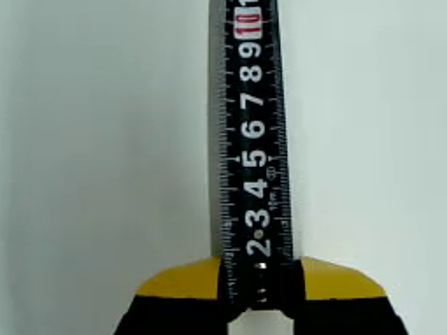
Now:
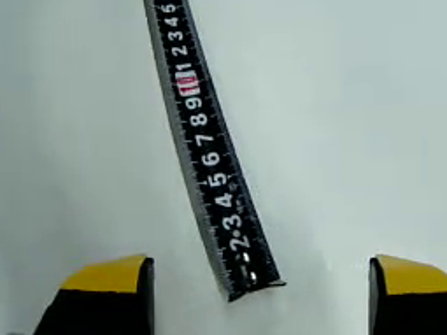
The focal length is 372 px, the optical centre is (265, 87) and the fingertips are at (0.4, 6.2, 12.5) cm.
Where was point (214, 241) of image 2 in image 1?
[227, 237]
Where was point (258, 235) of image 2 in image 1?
[285, 245]
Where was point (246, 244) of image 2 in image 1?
[266, 251]
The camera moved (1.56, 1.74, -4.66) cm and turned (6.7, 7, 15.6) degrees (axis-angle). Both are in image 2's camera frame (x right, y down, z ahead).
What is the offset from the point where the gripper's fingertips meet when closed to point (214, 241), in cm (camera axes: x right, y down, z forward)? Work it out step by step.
Match in image 1: (227, 237)
Lens distortion: too large to triangulate
Estimated depth ≈ 14.6 cm
Right of the camera ≈ -2.2 cm
Down from the camera ≈ 6.4 cm
Offset = (right, down, depth) − fingertips = (-2.2, 6.4, 14.6) − (0.4, 6.2, 12.5) = (-2.6, 0.2, 2.1) cm
Between the fingers? no
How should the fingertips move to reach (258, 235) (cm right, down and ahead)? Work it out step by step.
Match in image 1: (285, 245)
Lens distortion: too large to triangulate
Estimated depth ≈ 14.7 cm
Right of the camera ≈ -0.3 cm
Down from the camera ≈ 6.2 cm
Offset = (right, down, depth) − fingertips = (-0.3, 6.2, 14.7) − (0.4, 6.2, 12.5) = (-0.7, 0.0, 2.2) cm
Between the fingers? no
